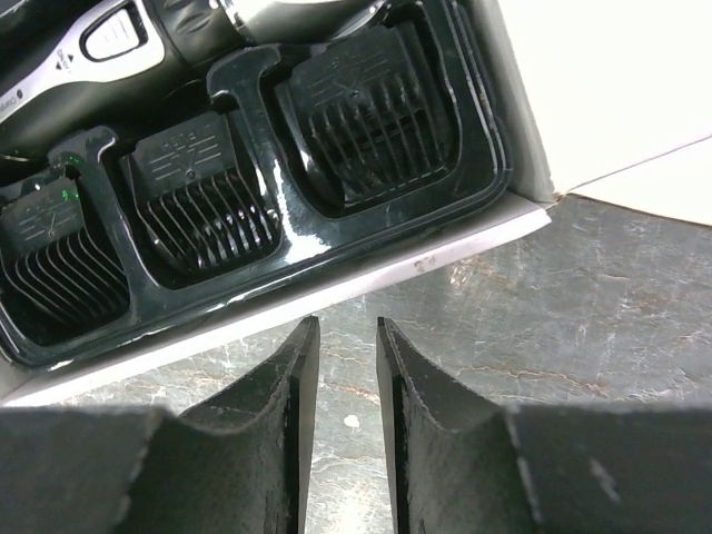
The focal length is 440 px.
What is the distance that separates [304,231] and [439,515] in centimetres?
9.4

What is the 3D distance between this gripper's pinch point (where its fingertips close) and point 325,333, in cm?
5.5

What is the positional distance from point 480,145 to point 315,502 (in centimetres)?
19.2

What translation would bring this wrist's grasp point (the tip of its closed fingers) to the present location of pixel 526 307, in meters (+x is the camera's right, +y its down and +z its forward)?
(0.076, -0.004, 0.037)

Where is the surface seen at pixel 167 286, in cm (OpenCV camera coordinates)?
(-6.4, 0.6, 14.8)

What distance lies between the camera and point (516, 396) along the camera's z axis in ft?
0.642

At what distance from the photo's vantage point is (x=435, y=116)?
0.131 metres

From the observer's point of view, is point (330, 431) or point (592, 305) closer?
point (592, 305)

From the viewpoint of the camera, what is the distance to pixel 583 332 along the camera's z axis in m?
0.185

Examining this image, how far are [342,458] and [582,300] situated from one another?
13.4 centimetres

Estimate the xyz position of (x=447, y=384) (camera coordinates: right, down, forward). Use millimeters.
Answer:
(19, 24, 89)

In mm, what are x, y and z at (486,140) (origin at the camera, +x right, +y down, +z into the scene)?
(38, -36, 123)

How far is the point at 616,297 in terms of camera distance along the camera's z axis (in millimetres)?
181

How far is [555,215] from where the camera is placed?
177 millimetres

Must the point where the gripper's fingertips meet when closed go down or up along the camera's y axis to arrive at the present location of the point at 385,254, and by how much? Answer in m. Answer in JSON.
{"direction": "up", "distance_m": 0.025}

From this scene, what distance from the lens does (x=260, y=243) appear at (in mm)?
145

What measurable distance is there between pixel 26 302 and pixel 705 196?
0.746 feet

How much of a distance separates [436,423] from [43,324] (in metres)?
0.167

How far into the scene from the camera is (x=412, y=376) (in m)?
0.093

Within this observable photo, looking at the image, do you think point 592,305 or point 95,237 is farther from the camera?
point 592,305

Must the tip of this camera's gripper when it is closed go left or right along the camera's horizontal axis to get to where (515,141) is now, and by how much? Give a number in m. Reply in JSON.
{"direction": "right", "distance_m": 0.048}

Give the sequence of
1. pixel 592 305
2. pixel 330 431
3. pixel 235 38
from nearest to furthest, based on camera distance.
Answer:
pixel 235 38 → pixel 592 305 → pixel 330 431

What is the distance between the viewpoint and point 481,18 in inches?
4.64

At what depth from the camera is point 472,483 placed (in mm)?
47

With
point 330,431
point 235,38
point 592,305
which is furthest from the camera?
point 330,431

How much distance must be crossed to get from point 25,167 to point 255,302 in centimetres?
10.6
